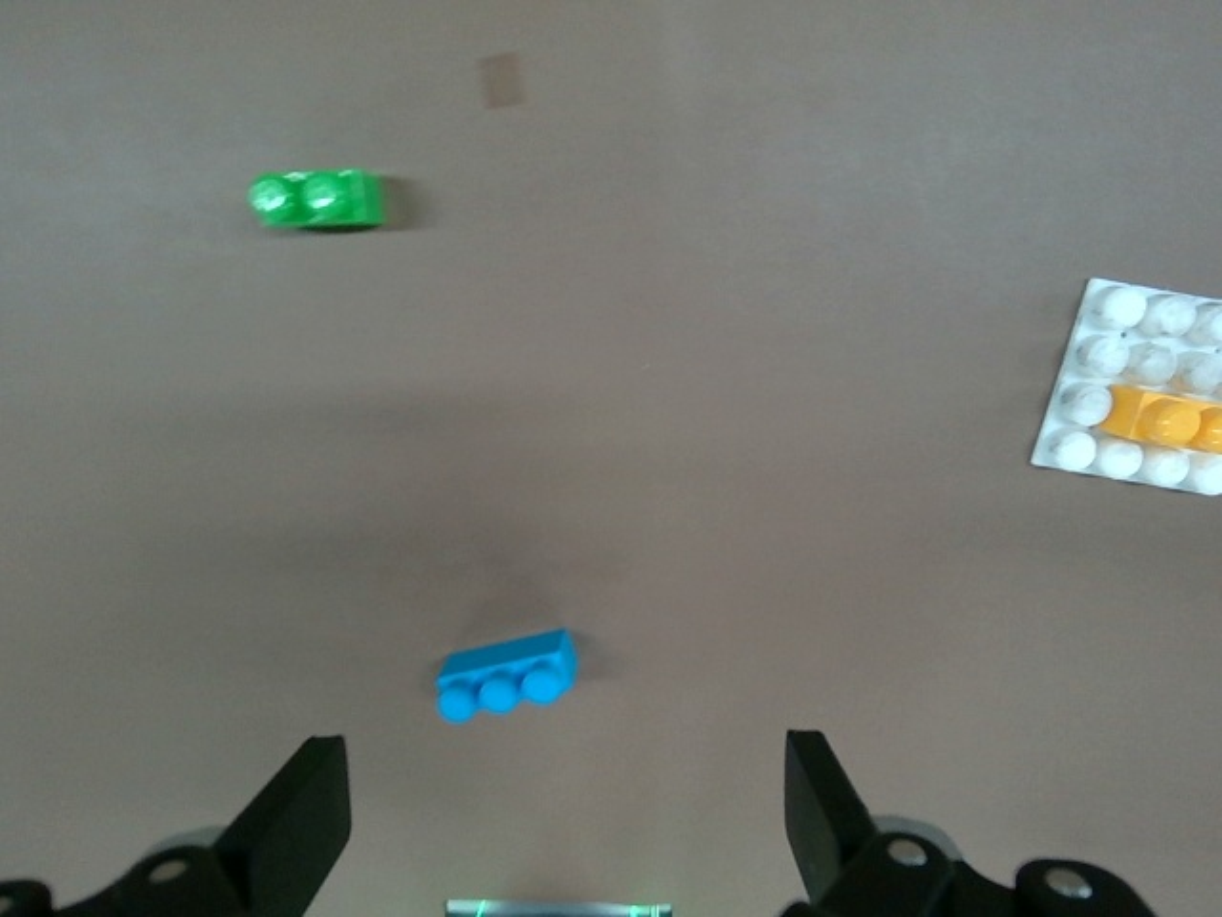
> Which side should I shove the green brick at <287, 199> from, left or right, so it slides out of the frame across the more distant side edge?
Left.
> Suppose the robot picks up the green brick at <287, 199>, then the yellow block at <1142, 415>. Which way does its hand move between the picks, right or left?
Right.
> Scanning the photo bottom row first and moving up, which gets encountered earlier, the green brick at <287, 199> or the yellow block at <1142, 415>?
The yellow block.
